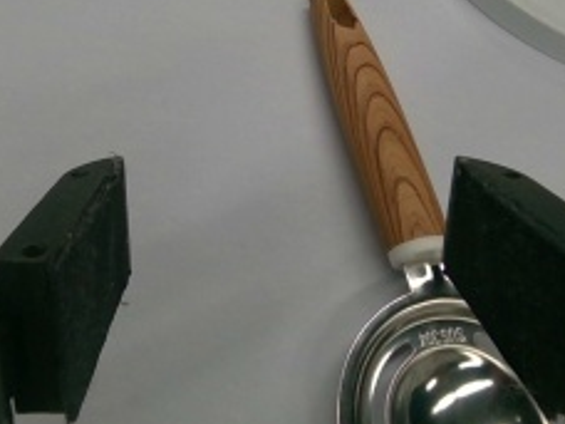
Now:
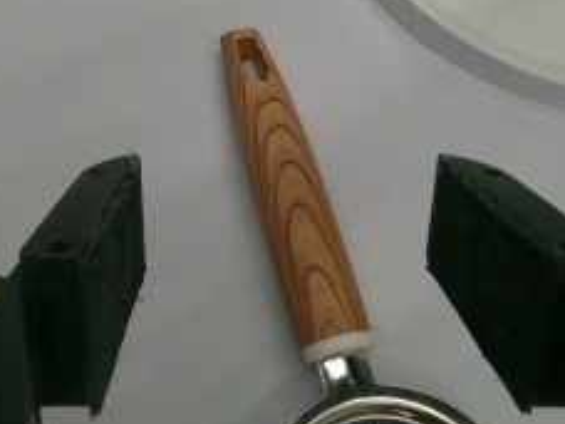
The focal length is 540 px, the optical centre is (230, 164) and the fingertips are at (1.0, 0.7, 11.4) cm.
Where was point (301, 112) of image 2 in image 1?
[382, 60]
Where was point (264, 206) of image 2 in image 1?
[353, 129]
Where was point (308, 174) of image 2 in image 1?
[394, 105]
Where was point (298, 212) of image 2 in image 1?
[386, 133]
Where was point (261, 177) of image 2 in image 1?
[350, 105]
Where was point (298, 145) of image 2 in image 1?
[384, 80]
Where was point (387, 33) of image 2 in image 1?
[459, 9]
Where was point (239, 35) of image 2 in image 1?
out of view
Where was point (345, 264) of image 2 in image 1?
[427, 178]
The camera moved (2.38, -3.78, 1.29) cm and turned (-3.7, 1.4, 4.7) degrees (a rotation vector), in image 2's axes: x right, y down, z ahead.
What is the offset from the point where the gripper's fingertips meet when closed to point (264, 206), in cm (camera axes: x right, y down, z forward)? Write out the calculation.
In image 1: (353, 129)
Lens distortion: small
Corrected for the turn = (353, 129) rotated by (3.7, -1.4, -4.7) degrees = (335, 85)
Disparity in y = 85 − 206 = -121 px
Pixels from centre = 85 − 164 = -79 px
Depth = (focal length × move down − pixels from centre × move ahead) / disparity = (540 × (-3.78) − (-79) × 1.29) / (-121) = (-2041.2 − (-101.91)) / (-121) = -1939.29 / (-121) = 16.0 cm
Right of the camera = (x − centre x) × depth / focal length = (264 − 230) × 16.0 / 540 = 1.0 cm
Down from the camera = (y − centre y) × depth / focal length = (206 − 164) × 16.0 / 540 = 1.2 cm
From the fingertips = (right, down, depth) − fingertips = (1.0, 1.2, 16.0) − (1.0, 0.7, 11.4) = (0.0, 0.5, 4.6) cm
Between the fingers? no
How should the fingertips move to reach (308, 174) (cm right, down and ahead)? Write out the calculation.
In image 1: (394, 105)
Lens distortion: small
Corrected for the turn = (394, 105) rotated by (3.7, -1.4, -4.7) degrees = (374, 57)
Disparity in y = 57 − 174 = -117 px
Pixels from centre = 57 − 164 = -107 px
Depth = (focal length × move down − pixels from centre × move ahead) / disparity = (540 × (-3.78) − (-107) × 1.29) / (-117) = (-2041.2 − (-138.03)) / (-117) = -1903.17 / (-117) = 16.3 cm
Right of the camera = (x − centre x) × depth / focal length = (308 − 230) × 16.3 / 540 = 2.4 cm
Down from the camera = (y − centre y) × depth / focal length = (174 − 164) × 16.3 / 540 = 0.3 cm
From the fingertips = (right, down, depth) − fingertips = (2.4, 0.3, 16.3) − (1.0, 0.7, 11.4) = (1.4, -0.4, 4.9) cm
Between the fingers? no
